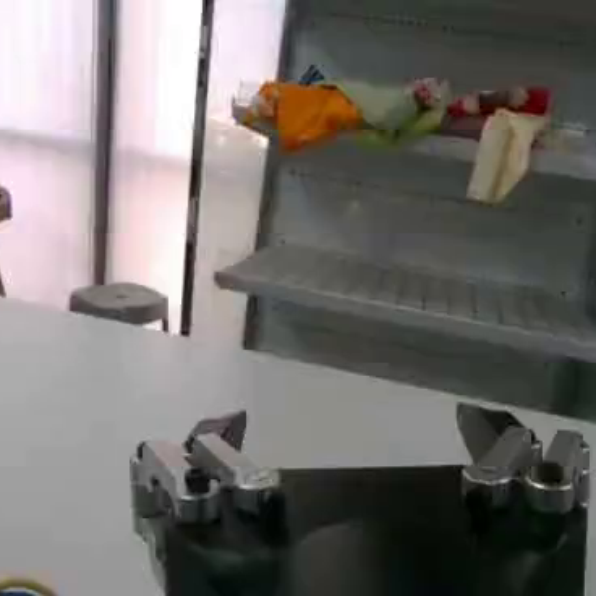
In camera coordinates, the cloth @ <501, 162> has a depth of 1054 millimetres.
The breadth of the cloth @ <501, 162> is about 106 millimetres.
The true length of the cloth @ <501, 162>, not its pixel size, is 180 millimetres.
